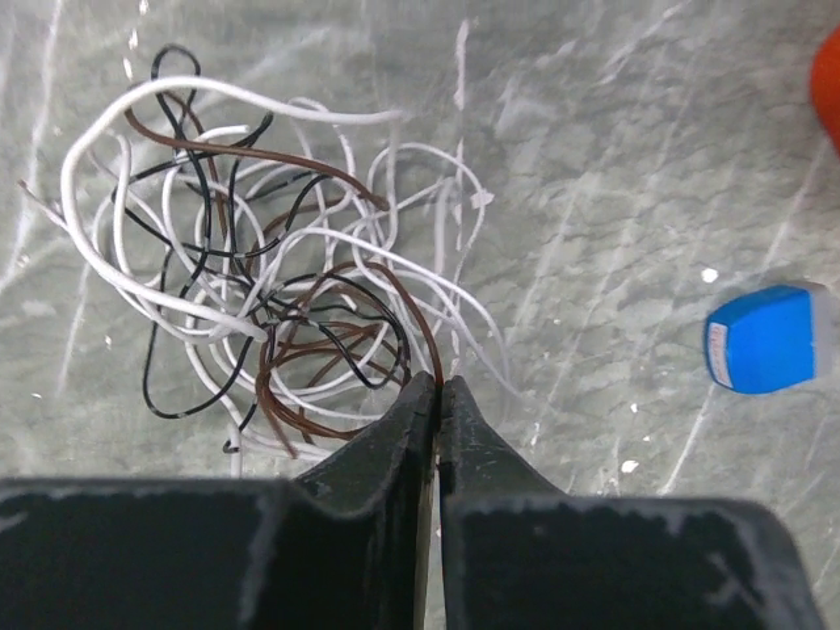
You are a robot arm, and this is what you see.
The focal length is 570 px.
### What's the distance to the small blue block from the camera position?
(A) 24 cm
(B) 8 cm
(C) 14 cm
(A)

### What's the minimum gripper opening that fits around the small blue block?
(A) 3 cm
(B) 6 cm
(B)

